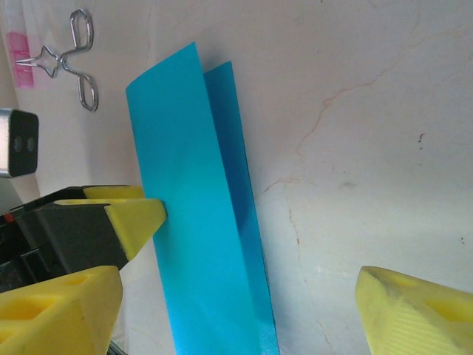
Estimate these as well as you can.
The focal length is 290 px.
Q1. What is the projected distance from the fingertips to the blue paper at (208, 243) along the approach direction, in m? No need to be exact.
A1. The blue paper at (208, 243): 0.07 m.

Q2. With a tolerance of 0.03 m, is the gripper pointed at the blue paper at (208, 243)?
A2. no

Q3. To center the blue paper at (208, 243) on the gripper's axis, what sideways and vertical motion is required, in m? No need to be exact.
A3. Move 0.02 m left and 0.04 m down.

